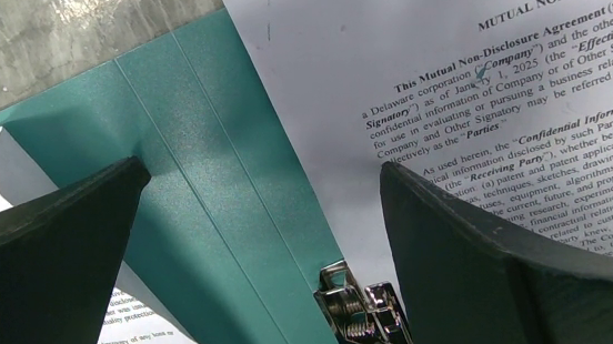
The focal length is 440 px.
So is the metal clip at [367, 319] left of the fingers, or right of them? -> Right
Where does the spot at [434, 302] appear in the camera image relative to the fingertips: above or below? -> Below
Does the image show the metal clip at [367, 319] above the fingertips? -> No
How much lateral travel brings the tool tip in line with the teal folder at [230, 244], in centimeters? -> Left: 1.1 cm
